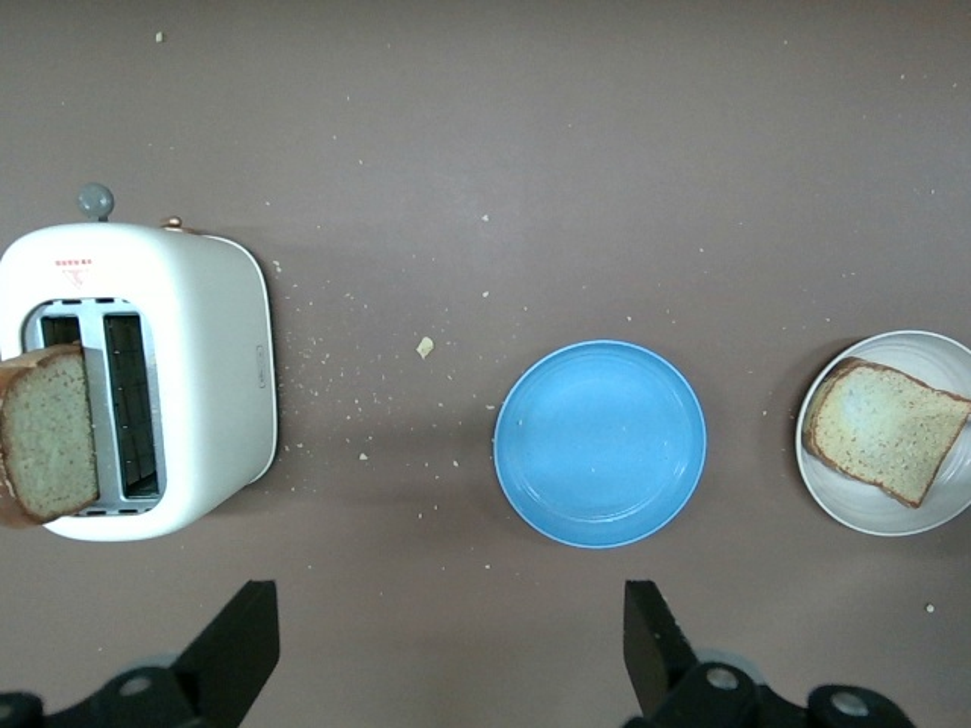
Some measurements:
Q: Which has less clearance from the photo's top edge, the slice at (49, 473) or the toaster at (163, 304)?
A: the toaster
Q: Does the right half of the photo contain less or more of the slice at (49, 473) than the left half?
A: less
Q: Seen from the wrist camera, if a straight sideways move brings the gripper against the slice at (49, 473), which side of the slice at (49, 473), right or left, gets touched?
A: right
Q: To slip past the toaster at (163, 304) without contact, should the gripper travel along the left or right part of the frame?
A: right
